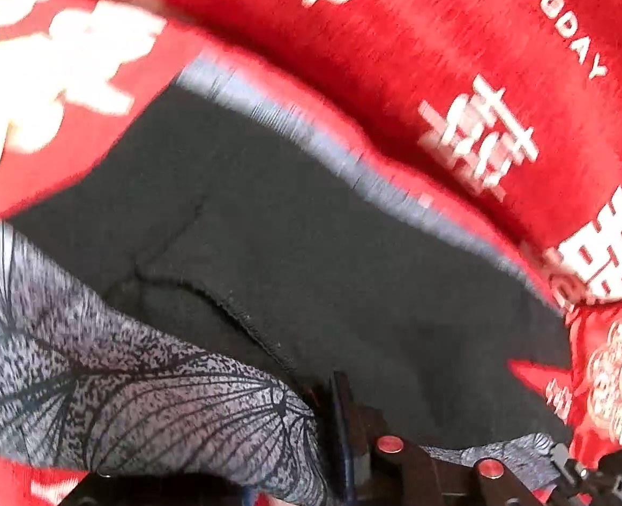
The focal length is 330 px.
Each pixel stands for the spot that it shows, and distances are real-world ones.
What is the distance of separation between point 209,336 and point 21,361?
0.13 metres

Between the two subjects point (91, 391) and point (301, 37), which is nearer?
point (91, 391)

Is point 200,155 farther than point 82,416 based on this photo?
Yes

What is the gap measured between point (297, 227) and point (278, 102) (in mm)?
139

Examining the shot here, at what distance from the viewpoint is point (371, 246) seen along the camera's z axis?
30.2 centimetres

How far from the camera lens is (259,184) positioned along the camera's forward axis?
9.96 inches

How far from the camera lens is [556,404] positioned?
0.44 meters

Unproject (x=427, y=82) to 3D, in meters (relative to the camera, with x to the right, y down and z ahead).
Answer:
(0.132, -0.198, 0.324)

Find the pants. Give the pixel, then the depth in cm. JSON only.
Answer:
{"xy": [297, 251], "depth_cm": 25.1}

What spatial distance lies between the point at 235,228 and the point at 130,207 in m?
0.07

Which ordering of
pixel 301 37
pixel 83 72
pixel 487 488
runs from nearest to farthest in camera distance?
pixel 487 488 < pixel 83 72 < pixel 301 37

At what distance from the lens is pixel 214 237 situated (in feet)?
0.70

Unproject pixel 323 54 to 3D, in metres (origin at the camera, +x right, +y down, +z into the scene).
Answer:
(0.016, -0.219, 0.314)

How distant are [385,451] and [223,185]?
0.21 metres

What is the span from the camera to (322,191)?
29.1 cm

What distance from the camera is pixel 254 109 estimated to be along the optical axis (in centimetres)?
28.0

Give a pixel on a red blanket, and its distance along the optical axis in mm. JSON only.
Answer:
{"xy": [484, 90], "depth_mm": 318}

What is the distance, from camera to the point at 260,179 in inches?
10.05

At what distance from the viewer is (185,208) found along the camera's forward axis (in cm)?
21.1
